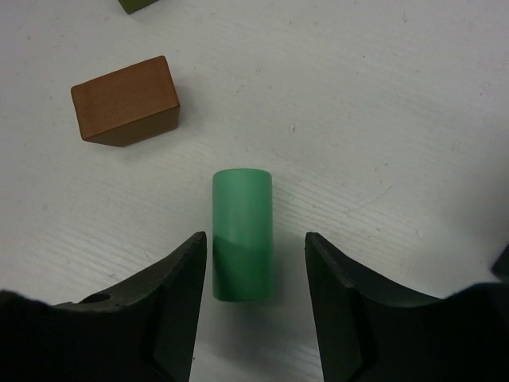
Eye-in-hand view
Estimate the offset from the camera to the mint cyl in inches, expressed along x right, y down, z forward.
-0.3, 0.7, 5.4
